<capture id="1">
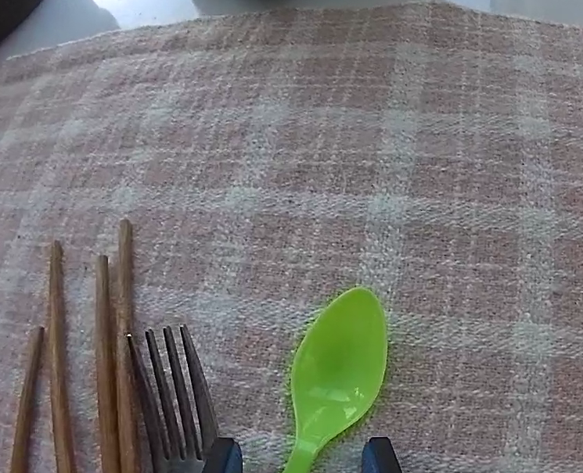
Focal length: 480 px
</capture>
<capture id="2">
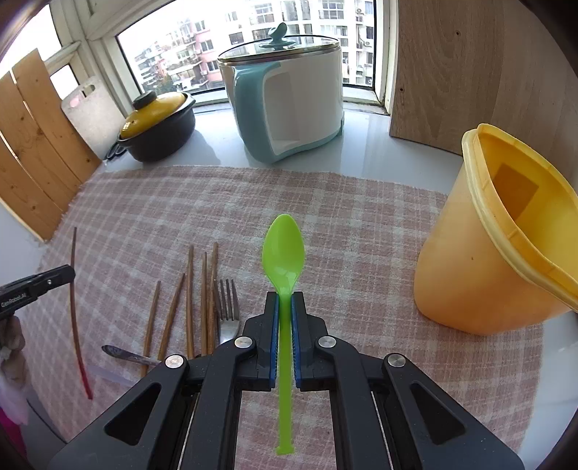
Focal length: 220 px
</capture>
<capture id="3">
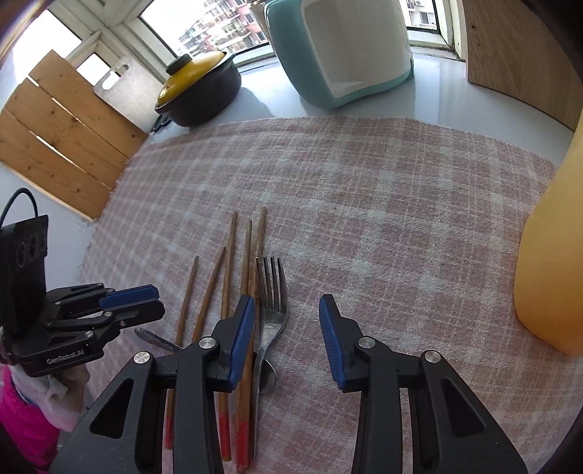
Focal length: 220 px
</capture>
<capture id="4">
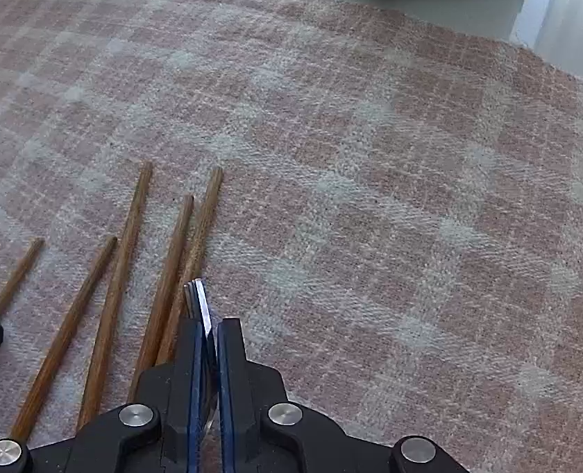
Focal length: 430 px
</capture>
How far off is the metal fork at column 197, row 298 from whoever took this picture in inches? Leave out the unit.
4.9
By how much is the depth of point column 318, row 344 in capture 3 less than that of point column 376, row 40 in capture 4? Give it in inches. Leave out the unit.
2.0
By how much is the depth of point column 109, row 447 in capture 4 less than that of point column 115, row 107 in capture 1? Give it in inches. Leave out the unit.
5.5
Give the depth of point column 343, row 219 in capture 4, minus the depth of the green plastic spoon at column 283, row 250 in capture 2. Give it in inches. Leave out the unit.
0.9
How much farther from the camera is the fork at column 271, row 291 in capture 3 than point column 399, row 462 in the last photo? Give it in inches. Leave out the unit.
3.6
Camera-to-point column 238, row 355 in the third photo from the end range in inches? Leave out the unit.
2.8
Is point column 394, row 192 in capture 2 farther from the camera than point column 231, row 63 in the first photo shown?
Yes.
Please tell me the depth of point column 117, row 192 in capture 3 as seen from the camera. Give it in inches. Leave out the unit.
15.8
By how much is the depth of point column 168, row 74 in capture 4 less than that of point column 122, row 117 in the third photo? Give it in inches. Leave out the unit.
7.7
